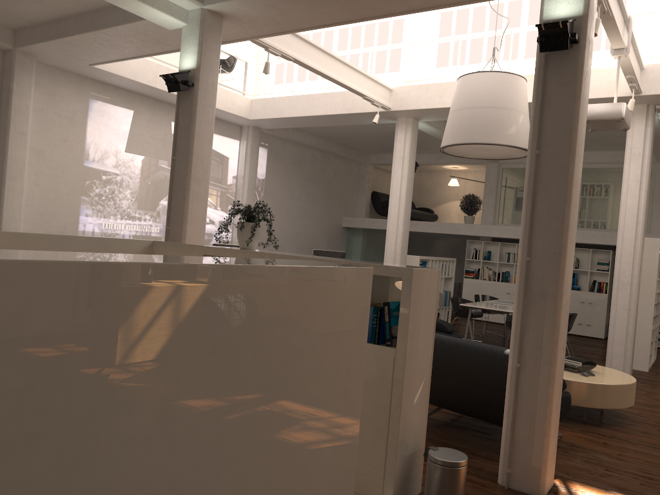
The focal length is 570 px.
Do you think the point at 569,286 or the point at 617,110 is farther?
the point at 617,110

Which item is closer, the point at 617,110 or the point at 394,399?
the point at 394,399

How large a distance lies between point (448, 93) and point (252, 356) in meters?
9.81

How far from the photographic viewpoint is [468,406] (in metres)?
6.21

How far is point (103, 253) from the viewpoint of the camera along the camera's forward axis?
8.84 ft

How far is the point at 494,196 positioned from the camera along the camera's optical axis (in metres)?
18.2

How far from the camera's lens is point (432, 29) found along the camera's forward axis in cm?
1301

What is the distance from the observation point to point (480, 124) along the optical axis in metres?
8.23

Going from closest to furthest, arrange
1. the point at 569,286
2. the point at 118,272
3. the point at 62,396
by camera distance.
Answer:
the point at 62,396 < the point at 118,272 < the point at 569,286

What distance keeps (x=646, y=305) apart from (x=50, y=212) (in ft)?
39.7

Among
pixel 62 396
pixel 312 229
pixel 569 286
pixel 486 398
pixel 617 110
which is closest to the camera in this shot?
pixel 62 396

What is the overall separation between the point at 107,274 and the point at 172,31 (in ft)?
24.2

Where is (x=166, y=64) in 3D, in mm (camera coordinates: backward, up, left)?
(-12425, 3986, 3552)

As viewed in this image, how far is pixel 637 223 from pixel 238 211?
7829 mm

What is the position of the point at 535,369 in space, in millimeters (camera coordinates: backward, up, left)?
(-5022, -1073, -1809)

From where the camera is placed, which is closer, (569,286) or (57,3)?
(569,286)

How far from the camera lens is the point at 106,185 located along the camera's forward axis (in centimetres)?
1231

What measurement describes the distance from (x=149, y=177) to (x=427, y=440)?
952 centimetres

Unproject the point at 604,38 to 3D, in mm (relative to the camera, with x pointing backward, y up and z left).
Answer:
(-11082, 4043, -5330)

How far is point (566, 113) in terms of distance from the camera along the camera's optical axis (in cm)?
497

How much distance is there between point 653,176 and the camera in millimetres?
15835

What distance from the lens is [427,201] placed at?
23.7 m

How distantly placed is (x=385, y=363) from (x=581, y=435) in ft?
12.4
